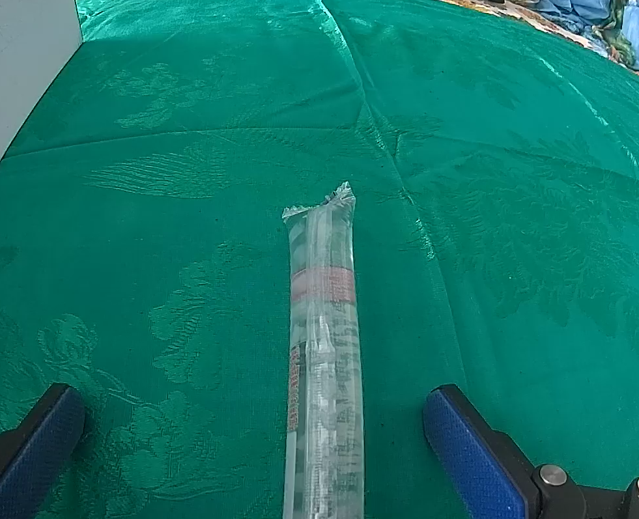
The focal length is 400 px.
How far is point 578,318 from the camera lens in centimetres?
14.4

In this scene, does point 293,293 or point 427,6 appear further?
point 427,6

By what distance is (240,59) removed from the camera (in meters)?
0.239

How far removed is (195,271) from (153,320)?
2.3cm

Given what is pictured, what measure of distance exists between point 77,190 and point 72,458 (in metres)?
0.114

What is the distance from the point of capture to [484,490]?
0.241 feet

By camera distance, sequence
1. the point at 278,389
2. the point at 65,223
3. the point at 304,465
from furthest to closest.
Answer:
the point at 65,223, the point at 278,389, the point at 304,465

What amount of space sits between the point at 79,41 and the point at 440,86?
280 mm

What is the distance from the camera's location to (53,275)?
0.123 m

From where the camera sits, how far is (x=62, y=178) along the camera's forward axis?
0.154 meters

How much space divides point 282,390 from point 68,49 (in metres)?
0.291

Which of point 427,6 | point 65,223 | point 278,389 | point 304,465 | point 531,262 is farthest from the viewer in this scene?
point 427,6

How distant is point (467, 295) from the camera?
14.2 cm

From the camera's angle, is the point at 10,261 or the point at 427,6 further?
the point at 427,6

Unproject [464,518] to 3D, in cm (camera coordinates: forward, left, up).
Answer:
(9.3, -4.6, -7.3)

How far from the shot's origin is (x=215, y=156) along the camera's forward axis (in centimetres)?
17.2

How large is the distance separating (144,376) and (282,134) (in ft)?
0.425

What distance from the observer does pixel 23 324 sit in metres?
0.109

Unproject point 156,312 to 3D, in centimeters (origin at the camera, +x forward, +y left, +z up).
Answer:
(12.1, 5.2, -1.7)

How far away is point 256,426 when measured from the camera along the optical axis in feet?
0.341

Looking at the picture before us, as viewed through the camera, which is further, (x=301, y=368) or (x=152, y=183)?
(x=152, y=183)

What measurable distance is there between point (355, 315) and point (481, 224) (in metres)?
0.089

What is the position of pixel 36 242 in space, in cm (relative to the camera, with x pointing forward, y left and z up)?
(13.0, 11.1, 0.8)
